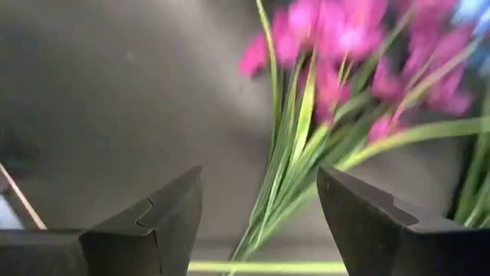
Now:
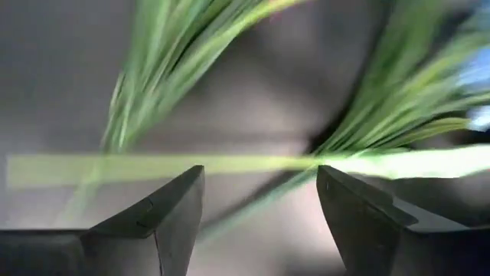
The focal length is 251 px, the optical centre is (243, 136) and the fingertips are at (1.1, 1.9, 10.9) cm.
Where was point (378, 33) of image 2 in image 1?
[465, 160]
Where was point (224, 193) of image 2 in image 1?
out of view
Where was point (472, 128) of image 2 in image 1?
out of view
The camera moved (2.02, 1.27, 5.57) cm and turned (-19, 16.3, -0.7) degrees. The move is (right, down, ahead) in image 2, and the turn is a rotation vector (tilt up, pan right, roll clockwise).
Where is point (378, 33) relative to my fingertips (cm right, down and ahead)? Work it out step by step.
In image 1: (465, 160)
Lens distortion: small
Corrected for the turn = (465, 160) rotated by (19, -16.3, 0.7) degrees = (364, 80)
Disparity in y = 80 - 33 = 47 px
Pixels from centre = 80 - 136 = -56 px
Depth = (focal length · move down - pixels from centre · move ahead) / disparity = (251 · 1.27 - (-56) · 5.57) / 47 = (318.77 - (-311.92)) / 47 = 630.69 / 47 = 13.4 cm
Right of the camera = (x - centre x) · depth / focal length = (378 - 243) · 13.4 / 251 = 7.2 cm
Down from the camera = (y - centre y) · depth / focal length = (33 - 136) · 13.4 / 251 = -5.5 cm
From the fingertips = (right, down, depth) - fingertips = (7.2, -5.5, 13.4) - (1.1, 1.9, 10.9) = (6.1, -7.4, 2.5) cm
Would closing now pinch that exact spot? no
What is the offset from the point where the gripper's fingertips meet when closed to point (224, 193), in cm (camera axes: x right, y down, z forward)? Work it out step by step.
In image 1: out of view, so can't triangulate
Depth ≈ 16.3 cm
Right of the camera = (x - centre x) · depth / focal length = (224 - 243) · 16.3 / 251 = -1.2 cm
Down from the camera = (y - centre y) · depth / focal length = (193 - 136) · 16.3 / 251 = 3.7 cm
From the fingertips = (right, down, depth) - fingertips = (-1.2, 3.7, 16.3) - (1.1, 1.9, 10.9) = (-2.3, 1.8, 5.4) cm
Would closing now pinch that exact spot? no
